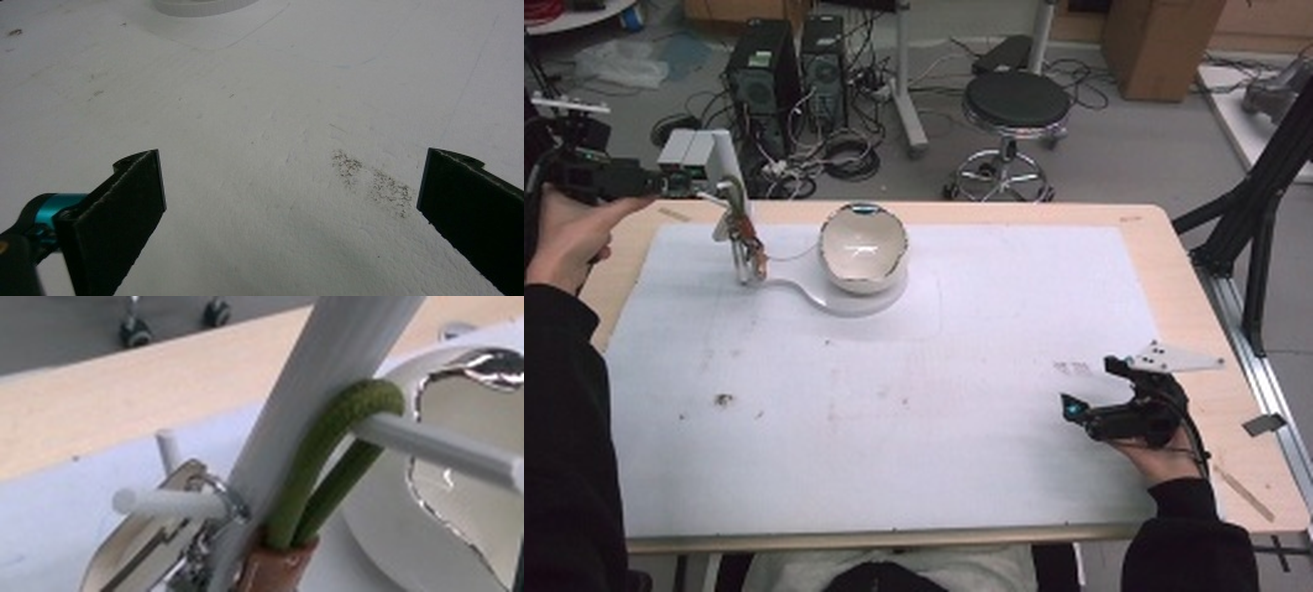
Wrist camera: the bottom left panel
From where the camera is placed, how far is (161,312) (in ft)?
4.642

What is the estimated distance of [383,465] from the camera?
1.002 ft

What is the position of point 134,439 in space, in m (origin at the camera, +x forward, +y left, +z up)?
(0.379, 0.077, 0.003)

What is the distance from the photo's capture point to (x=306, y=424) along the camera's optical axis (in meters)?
0.162

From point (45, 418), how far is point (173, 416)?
8.3 cm

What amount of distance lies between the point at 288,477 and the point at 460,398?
0.602 ft

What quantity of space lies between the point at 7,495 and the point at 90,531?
0.049 meters

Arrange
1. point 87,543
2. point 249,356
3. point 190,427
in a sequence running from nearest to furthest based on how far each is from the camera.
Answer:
1. point 87,543
2. point 190,427
3. point 249,356

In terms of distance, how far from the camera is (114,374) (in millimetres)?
431

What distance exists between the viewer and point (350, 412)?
15.4 centimetres

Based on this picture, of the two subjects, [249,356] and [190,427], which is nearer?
[190,427]

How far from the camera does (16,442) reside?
37.1cm

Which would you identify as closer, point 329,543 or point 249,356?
point 329,543

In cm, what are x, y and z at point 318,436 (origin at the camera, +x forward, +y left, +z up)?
(16.0, -1.3, 0.2)

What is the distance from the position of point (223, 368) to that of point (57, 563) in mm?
204

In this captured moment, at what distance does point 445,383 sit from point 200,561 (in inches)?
6.46

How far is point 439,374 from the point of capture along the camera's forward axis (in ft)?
1.032

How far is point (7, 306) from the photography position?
128.3 centimetres

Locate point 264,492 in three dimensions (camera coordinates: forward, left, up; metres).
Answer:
(0.186, 0.000, -0.014)

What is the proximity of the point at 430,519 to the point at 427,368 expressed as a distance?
0.243 ft

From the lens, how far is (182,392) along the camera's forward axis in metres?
0.439

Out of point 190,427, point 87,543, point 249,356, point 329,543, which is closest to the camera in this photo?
point 87,543
